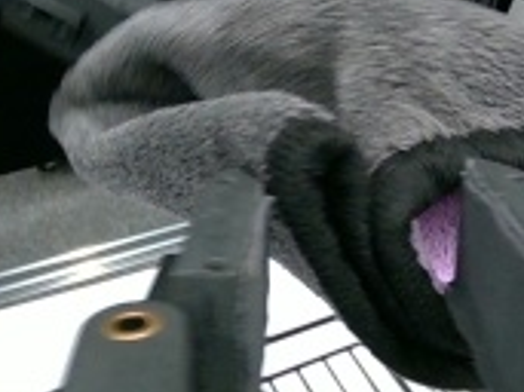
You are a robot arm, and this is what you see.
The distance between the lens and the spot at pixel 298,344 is 450 mm.
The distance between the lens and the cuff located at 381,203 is 114 mm.
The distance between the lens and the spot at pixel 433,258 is 117 mm.
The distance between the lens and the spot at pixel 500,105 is 130 mm.
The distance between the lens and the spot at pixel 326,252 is 139 mm.
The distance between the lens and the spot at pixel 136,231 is 1500 mm.
